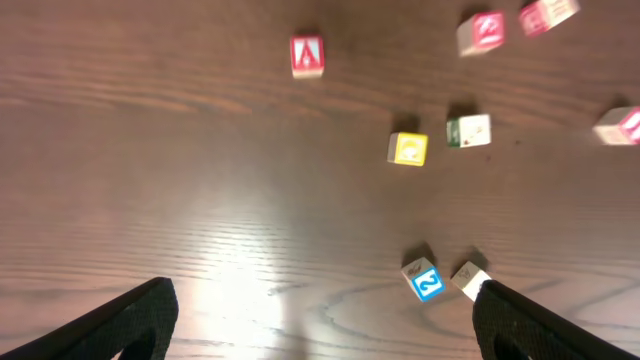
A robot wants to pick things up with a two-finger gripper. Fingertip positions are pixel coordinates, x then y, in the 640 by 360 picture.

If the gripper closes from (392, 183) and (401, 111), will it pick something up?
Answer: Yes

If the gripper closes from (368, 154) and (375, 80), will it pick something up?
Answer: No

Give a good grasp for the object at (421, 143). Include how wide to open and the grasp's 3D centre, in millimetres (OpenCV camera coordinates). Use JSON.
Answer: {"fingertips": [[376, 155], [427, 149]], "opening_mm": 56, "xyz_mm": [84, -29, 341]}

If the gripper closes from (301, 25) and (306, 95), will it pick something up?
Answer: Yes

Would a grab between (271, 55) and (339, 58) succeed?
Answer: Yes

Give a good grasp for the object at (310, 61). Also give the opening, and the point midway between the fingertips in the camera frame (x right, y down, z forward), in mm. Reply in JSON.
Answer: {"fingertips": [[280, 62], [331, 59]], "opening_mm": 50, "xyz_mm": [-16, -118, 322]}

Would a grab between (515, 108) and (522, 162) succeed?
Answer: No

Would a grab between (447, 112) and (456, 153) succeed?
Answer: Yes

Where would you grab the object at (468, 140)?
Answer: [[457, 165], [468, 97]]

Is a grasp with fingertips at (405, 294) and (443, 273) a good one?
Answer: Yes

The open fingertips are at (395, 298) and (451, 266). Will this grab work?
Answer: Yes

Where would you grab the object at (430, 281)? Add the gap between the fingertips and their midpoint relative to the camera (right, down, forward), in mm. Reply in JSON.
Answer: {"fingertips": [[399, 287], [439, 263]], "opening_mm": 52, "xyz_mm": [108, 106, 361]}

